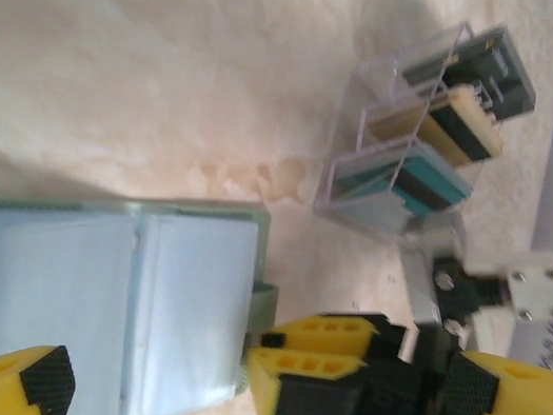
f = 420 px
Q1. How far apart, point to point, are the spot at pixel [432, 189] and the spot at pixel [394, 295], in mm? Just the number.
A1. 129

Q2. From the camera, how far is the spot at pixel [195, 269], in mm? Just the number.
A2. 189

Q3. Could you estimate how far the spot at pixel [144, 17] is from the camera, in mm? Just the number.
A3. 165

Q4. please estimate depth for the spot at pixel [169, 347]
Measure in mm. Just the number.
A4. 185

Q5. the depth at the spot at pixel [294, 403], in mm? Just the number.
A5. 180

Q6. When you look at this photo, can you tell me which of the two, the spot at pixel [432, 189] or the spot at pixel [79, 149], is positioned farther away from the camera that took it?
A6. spot at pixel [432, 189]

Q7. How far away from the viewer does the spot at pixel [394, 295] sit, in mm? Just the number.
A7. 354

